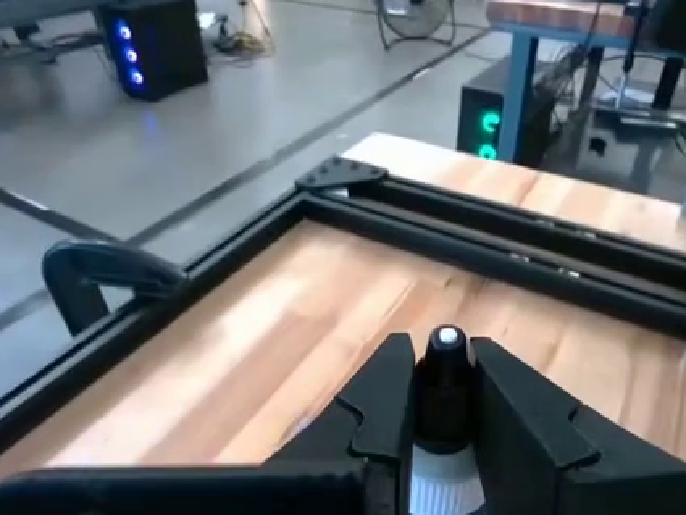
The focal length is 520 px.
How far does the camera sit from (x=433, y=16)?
4482 mm

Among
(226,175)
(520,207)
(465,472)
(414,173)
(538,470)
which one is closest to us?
(538,470)

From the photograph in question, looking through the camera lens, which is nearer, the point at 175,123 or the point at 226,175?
the point at 226,175

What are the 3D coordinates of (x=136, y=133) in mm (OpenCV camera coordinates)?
(-1090, -662, 2951)

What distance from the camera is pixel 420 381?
10.2 centimetres

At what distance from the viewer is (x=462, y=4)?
16.872 ft

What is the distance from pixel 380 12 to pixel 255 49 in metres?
1.23

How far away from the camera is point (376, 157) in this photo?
528 millimetres

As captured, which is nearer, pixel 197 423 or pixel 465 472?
pixel 465 472

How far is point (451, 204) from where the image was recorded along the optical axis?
42.2 centimetres

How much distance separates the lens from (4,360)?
1594 millimetres

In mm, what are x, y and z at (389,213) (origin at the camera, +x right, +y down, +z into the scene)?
(38, -34, 416)

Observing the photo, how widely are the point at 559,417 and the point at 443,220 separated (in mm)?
369

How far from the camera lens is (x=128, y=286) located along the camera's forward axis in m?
0.35

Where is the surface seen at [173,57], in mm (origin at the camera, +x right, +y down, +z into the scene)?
(-1027, -1229, 3384)

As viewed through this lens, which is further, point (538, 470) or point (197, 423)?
point (197, 423)

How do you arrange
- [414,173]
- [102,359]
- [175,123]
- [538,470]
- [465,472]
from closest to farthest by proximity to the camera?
1. [538,470]
2. [465,472]
3. [102,359]
4. [414,173]
5. [175,123]

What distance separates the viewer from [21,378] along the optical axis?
0.978 ft

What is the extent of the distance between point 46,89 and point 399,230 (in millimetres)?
3812

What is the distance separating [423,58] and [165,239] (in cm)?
263.7

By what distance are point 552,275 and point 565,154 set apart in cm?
175.2

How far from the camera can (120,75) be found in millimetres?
3311

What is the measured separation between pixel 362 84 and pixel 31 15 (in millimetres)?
1831
